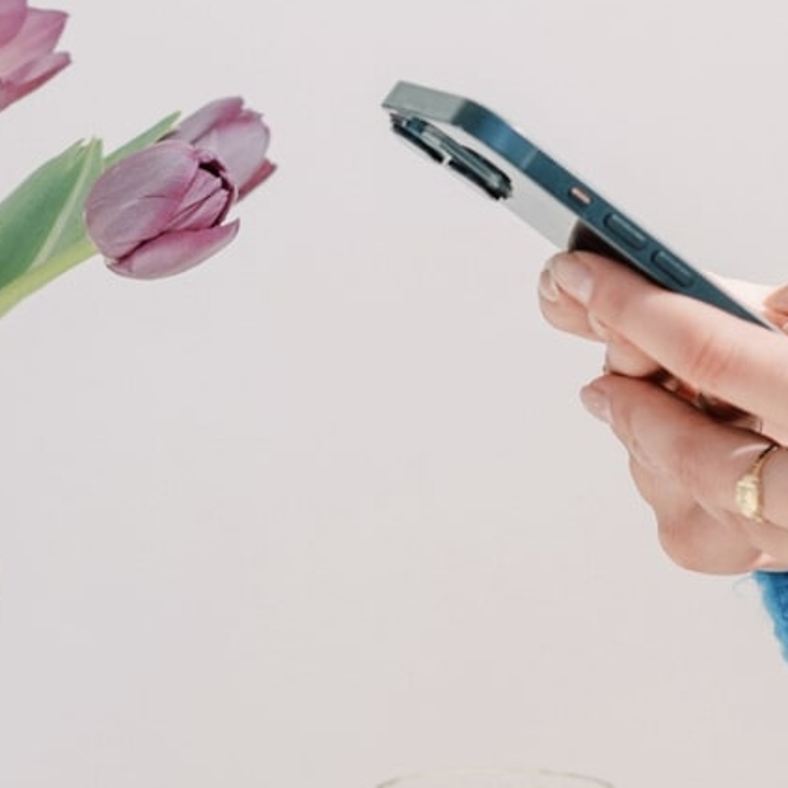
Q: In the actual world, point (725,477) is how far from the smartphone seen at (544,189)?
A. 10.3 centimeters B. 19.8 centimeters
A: A
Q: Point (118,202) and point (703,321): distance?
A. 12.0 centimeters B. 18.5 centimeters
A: B
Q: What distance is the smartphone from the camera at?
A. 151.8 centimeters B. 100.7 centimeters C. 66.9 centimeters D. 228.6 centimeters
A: B
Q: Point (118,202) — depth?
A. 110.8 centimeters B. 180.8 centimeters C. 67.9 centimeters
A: A
